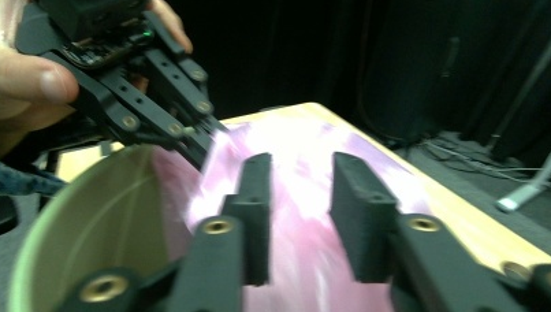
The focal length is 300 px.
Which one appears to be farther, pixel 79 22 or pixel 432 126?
pixel 432 126

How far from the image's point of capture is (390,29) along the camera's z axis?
57.12 inches

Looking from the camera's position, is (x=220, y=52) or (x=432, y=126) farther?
(x=432, y=126)

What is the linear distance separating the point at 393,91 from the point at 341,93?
0.279 m

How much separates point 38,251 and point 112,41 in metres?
0.111

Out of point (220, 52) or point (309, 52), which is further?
point (309, 52)

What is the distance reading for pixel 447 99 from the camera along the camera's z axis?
1.803m

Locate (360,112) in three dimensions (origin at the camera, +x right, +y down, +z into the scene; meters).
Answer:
(0.490, -0.249, 1.714)

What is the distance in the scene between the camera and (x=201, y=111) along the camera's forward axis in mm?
178

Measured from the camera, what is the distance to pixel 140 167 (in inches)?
8.80

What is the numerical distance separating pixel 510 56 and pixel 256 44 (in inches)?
60.86

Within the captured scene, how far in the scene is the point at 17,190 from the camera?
20.0 cm

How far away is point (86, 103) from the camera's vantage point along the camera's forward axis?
0.491 feet

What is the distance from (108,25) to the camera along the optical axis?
151 millimetres

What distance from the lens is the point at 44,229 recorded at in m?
0.152

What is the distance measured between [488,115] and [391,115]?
2.589 ft

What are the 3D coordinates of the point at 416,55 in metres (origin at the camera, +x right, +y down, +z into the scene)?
(0.711, -0.508, 1.490)
